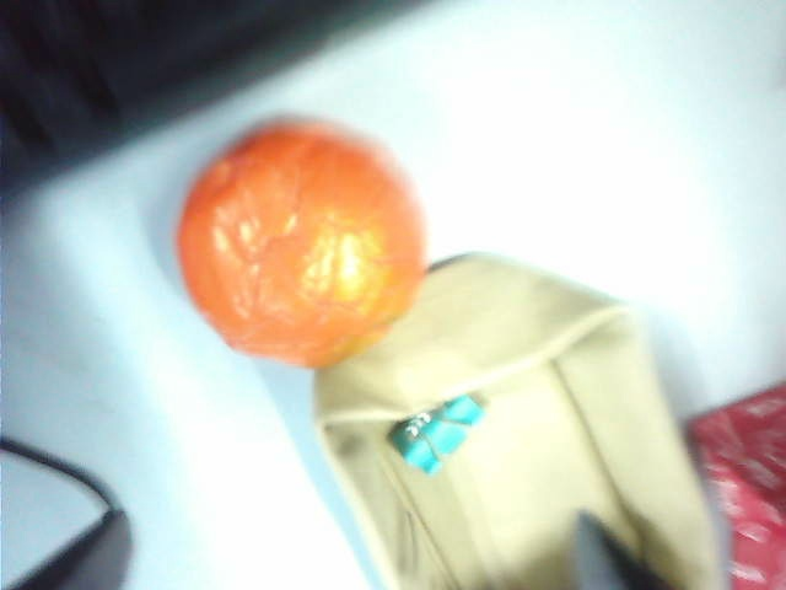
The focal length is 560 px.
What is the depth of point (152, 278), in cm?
20.4
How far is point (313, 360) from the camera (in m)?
0.16
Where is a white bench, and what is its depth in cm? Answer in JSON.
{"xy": [590, 112], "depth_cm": 21.2}
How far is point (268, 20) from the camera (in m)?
0.17
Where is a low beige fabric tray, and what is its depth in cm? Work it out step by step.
Pixel: (516, 369)
Opposite edges: (316, 422), (674, 422)
Size in pixels = 674 − 316 = 358 px
Physical size ≈ 11.6 cm
Distance = focal length × physical size / size in pixels = 560 × 11.6 / 358 = 18.1 cm
